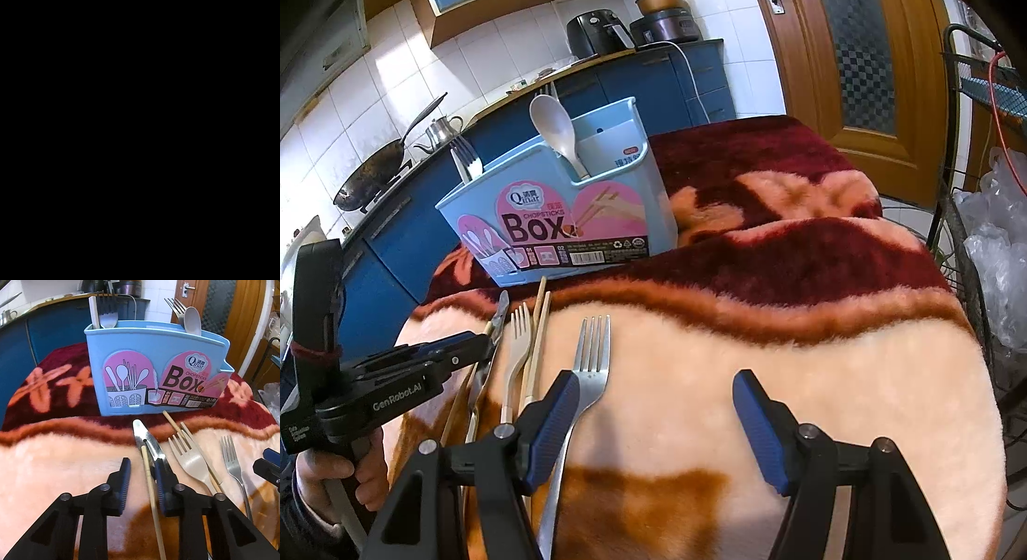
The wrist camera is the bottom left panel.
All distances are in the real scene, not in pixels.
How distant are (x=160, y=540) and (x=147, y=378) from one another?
0.507 feet

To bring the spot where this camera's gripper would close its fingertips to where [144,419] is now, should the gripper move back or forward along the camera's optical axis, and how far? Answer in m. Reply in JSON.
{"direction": "forward", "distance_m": 0.035}

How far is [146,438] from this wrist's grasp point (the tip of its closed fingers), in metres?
0.025

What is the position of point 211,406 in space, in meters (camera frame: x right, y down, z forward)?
(0.116, -0.023, 0.193)

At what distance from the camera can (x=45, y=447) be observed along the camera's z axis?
4.98 inches

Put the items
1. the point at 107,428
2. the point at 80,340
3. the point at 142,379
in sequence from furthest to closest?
the point at 80,340, the point at 107,428, the point at 142,379

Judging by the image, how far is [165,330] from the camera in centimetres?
9.3

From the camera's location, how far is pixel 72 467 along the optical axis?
0.382 feet

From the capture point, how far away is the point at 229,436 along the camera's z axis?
15.4 centimetres

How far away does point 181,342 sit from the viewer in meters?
0.103

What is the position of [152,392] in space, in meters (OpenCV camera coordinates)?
(0.014, -0.030, 0.146)

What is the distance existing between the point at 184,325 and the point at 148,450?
160mm

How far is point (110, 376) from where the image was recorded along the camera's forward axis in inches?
4.94

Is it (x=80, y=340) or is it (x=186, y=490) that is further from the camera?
(x=80, y=340)

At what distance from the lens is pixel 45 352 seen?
17.67 inches

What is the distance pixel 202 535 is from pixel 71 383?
0.828ft

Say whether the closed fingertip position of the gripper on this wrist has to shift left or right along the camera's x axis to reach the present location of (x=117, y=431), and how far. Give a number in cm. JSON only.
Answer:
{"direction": "left", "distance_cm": 2.9}

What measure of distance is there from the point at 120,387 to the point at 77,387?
10.8 cm

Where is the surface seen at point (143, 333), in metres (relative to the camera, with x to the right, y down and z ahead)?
(0.003, -0.072, 0.094)

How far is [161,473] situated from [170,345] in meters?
0.109

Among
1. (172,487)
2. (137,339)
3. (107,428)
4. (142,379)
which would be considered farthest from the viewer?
(107,428)

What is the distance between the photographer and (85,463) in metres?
0.121

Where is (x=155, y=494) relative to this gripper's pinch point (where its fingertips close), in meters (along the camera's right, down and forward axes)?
(0.010, 0.026, -0.021)

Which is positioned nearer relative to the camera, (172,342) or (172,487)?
(172,487)

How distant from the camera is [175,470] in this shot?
0.124 m

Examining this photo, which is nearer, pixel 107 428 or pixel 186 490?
pixel 186 490

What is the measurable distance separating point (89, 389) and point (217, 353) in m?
0.186
